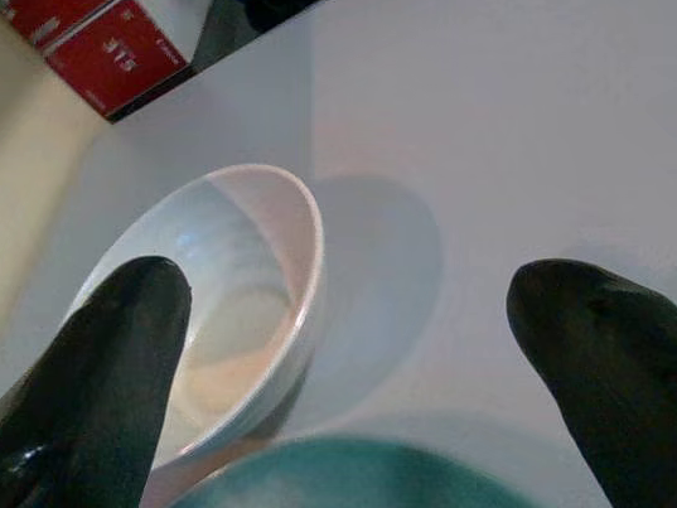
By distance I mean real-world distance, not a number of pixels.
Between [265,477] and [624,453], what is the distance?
12.7 centimetres

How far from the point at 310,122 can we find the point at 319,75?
0.200ft

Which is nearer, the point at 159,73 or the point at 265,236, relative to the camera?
the point at 265,236

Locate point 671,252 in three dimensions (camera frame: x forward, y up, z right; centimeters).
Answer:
(18.5, 0.1, 11.7)

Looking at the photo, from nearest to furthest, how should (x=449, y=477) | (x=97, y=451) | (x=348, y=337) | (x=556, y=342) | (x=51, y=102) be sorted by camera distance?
(x=97, y=451) < (x=556, y=342) < (x=449, y=477) < (x=348, y=337) < (x=51, y=102)

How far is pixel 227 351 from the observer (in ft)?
0.843

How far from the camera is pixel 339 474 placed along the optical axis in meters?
0.167

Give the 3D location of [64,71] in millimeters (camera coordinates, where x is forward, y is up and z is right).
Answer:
(600, 224, -335)

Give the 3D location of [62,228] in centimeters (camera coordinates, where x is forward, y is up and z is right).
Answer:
(48.7, 2.5, -27.2)

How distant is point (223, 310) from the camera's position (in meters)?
0.273

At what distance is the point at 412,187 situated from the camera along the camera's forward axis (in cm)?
26.5

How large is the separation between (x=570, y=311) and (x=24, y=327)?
0.436 meters

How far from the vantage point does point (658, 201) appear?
19.9 cm

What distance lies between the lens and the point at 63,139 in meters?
0.594

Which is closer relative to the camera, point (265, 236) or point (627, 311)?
point (627, 311)

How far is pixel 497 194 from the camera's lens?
9.32 inches

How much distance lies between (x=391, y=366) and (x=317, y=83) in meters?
0.255

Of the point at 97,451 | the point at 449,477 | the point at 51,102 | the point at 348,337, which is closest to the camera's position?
the point at 97,451

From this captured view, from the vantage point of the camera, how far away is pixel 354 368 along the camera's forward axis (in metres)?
0.217

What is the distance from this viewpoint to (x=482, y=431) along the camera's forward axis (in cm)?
17.1

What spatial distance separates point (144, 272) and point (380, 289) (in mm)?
160

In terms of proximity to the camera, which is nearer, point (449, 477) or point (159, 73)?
point (449, 477)

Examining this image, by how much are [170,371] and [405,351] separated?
0.134 meters
